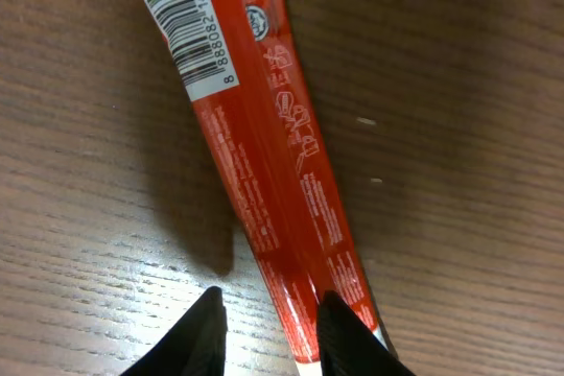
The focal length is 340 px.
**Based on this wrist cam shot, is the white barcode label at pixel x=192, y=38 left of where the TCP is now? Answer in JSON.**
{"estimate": true}

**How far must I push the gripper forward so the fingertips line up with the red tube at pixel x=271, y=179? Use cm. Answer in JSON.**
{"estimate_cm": 0.9}

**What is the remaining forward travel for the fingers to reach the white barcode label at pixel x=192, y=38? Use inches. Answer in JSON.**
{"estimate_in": 0.6}

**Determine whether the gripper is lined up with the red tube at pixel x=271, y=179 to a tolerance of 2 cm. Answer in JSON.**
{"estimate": false}

